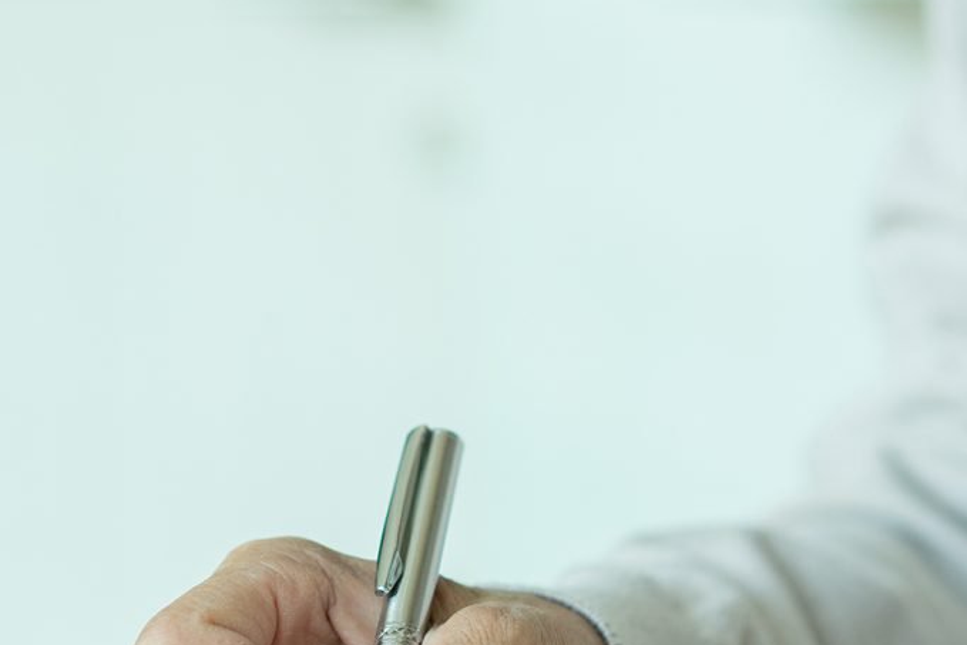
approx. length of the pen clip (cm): 4.1
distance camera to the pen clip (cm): 71.8
